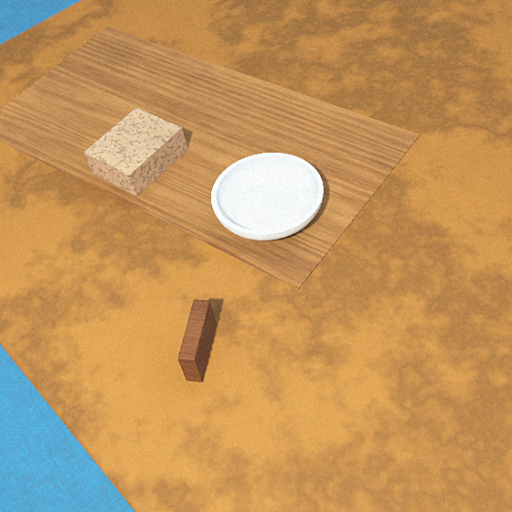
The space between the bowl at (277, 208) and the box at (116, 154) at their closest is 67 mm.
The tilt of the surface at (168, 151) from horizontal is 90 degrees.
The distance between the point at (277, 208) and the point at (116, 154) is 155 mm.
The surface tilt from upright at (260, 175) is 52 degrees.
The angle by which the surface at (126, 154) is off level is 0 degrees.
